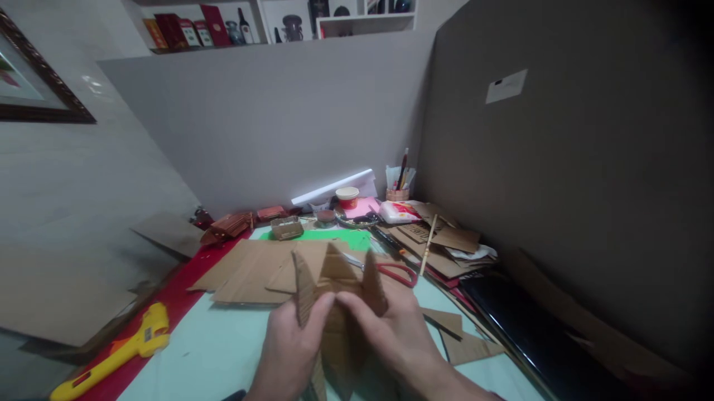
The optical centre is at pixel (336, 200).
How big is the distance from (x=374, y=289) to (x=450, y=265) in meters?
0.234

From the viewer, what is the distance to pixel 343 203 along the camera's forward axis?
0.579 m

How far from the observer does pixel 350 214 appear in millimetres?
566

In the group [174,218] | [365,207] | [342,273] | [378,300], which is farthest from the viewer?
[174,218]

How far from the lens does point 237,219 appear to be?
540 millimetres

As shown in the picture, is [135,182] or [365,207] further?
[135,182]

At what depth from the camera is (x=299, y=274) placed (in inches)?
6.91

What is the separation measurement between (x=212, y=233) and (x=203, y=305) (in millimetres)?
249

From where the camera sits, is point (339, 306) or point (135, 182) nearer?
point (339, 306)

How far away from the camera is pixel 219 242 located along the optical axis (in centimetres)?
48.7

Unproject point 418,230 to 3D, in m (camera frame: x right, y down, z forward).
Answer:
(0.207, 0.101, 0.438)

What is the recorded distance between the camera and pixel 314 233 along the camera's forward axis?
52.4 cm

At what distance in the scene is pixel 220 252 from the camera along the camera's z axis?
48.4cm

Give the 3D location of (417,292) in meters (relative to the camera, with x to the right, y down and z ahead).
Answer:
(0.146, 0.219, 0.311)

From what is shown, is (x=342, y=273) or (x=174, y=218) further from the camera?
(x=174, y=218)

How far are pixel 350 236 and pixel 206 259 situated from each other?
0.393 m

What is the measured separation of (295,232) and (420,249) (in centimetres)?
33.3

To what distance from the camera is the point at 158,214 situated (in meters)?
1.249

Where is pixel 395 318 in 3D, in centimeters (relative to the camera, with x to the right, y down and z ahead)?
(5.6, 14.8, 16.4)

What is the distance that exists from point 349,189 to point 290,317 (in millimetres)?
449

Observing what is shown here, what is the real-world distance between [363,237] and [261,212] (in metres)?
0.355

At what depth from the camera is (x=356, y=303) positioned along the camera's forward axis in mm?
187

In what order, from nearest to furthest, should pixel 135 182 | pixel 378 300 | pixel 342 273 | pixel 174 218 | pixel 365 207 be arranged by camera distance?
1. pixel 378 300
2. pixel 342 273
3. pixel 365 207
4. pixel 135 182
5. pixel 174 218
